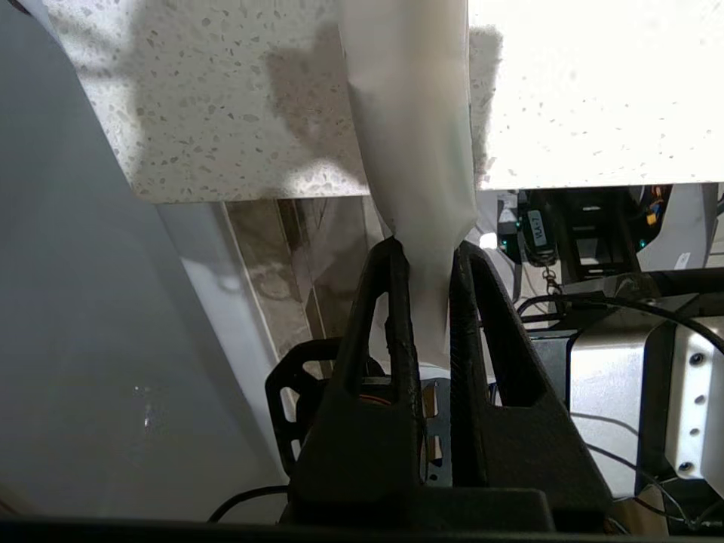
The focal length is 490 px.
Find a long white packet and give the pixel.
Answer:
[411,113]

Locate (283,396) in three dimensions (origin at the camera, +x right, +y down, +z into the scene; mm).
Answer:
(-65, 104, 416)

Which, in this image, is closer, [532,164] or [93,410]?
[532,164]

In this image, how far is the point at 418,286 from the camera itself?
13.3 cm

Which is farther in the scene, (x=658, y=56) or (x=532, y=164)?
(x=532, y=164)

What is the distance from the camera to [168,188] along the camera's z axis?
0.270 m

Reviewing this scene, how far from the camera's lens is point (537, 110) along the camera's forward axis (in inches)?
8.67

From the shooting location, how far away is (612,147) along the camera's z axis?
8.99 inches

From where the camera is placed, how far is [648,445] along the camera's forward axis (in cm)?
37.1

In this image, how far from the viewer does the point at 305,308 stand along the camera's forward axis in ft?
2.370

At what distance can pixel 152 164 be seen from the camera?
26.0 centimetres

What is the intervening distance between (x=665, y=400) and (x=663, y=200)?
718mm

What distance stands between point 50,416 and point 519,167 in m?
1.388

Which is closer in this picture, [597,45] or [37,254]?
[597,45]

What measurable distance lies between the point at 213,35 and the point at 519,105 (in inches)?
5.40

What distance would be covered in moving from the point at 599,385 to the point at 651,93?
222 millimetres

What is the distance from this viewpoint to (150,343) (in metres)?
1.308

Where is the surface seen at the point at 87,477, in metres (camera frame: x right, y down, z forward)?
(-0.736, 0.553, 1.353)
